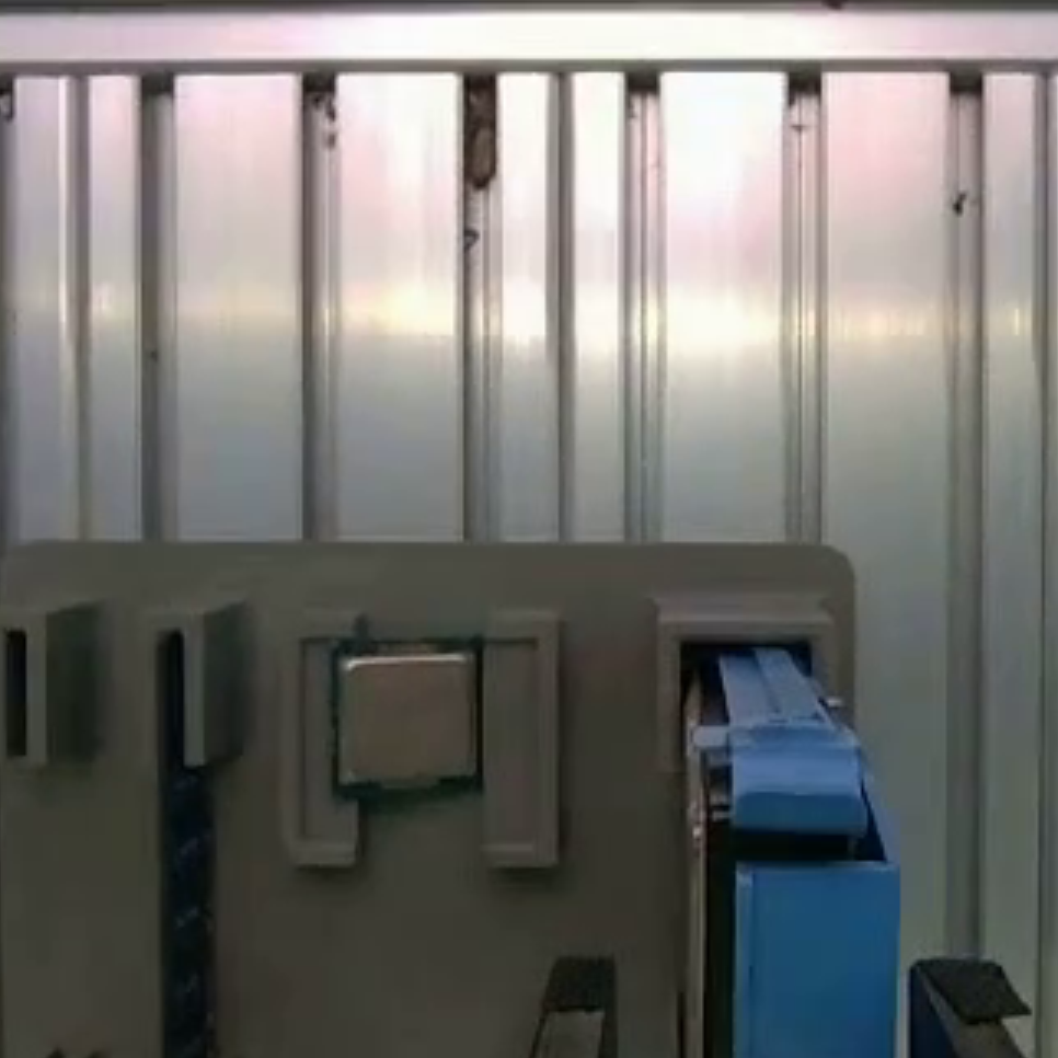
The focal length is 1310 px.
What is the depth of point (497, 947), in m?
0.315
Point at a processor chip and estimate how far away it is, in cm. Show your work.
Position in the image: (405, 721)
Opposite edges: (336, 719), (478, 719)
Span in pixels = 478 - 336 = 142 px
True span ≈ 3.3 cm
Distance = focal length · true span / span in pixels = 1310 · 3.3 / 142 = 30.4 cm
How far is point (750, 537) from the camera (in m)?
0.319
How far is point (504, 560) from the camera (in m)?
0.313
